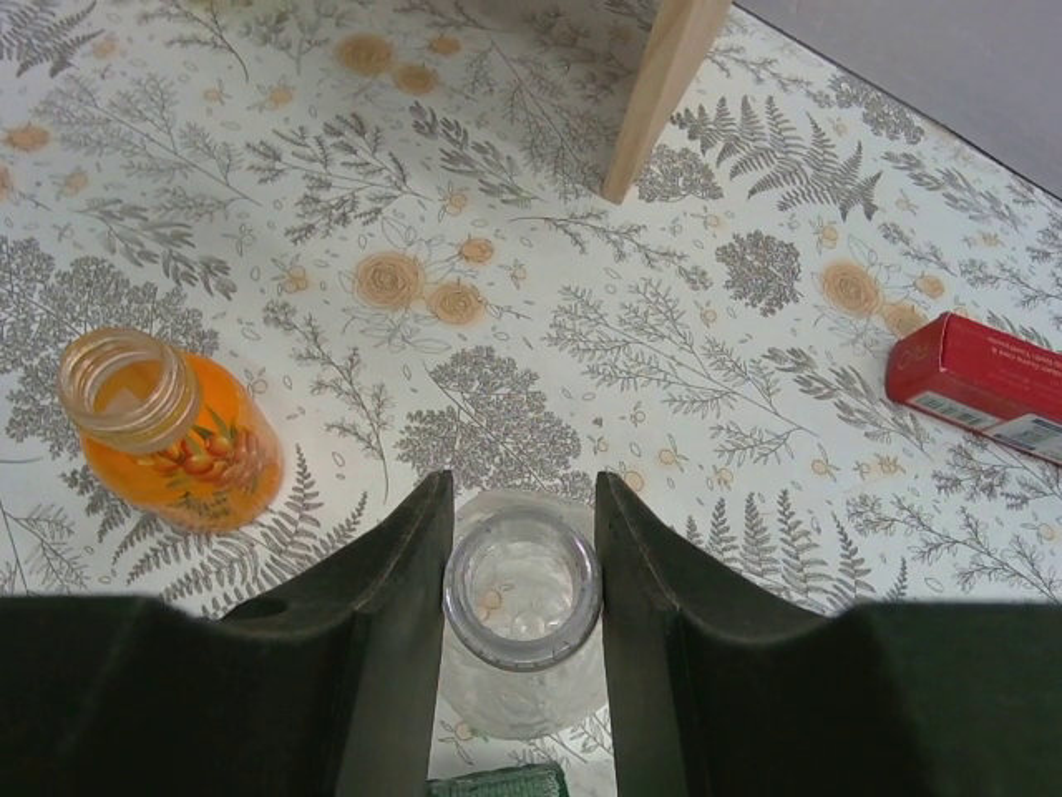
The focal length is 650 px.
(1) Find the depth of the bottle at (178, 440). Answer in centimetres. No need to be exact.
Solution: Approximately 23 cm.
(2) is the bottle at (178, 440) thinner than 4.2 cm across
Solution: No
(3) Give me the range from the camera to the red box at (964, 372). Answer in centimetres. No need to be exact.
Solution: It's about 34 cm away.
